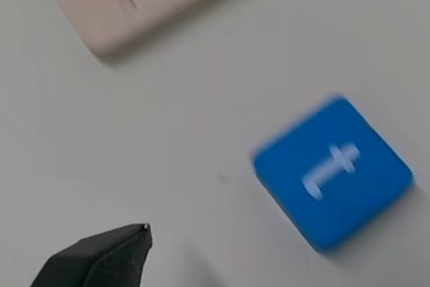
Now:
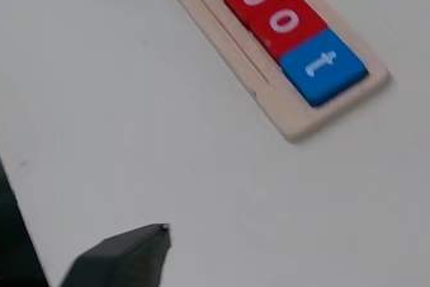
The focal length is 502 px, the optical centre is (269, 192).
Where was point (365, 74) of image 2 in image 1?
moved
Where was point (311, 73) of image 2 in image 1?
moved
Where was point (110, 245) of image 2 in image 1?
on the gripper
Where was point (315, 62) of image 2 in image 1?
moved
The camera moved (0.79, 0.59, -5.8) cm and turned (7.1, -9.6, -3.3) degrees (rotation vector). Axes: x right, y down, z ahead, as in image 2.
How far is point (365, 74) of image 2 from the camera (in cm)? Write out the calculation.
Match in image 1: it moved, so can't triangulate
Depth by eye ≈ 23.1 cm
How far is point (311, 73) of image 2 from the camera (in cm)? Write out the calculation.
Match in image 1: it moved, so can't triangulate
Depth by eye ≈ 23.2 cm
